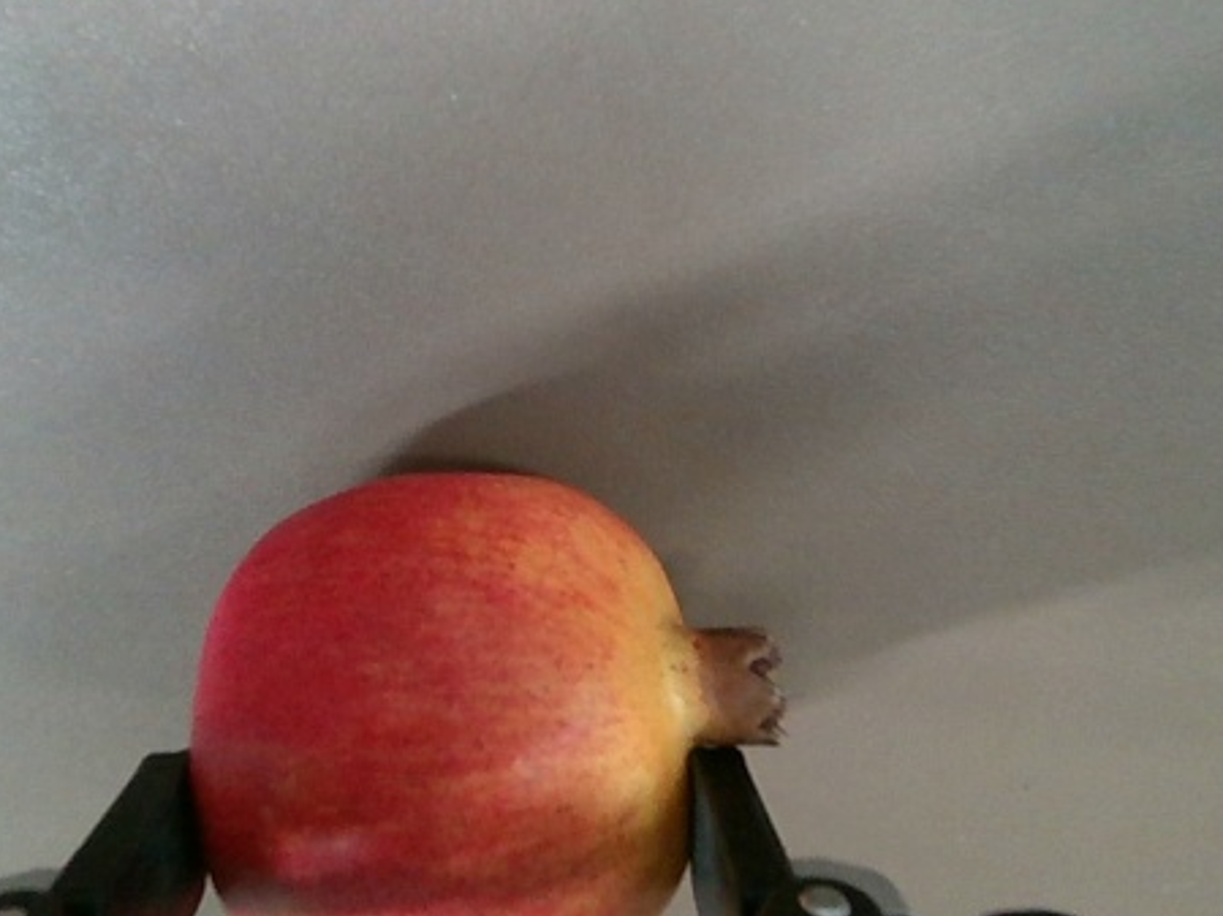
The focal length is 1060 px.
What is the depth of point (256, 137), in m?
0.155
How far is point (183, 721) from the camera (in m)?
0.213
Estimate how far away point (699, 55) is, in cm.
14.5
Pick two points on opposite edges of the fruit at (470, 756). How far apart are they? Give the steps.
Actual size ≈ 7.3 cm
Edges: (223, 594), (673, 889)
Size in the image = √((673 − 223)² + (889 − 594)²) = 538 px
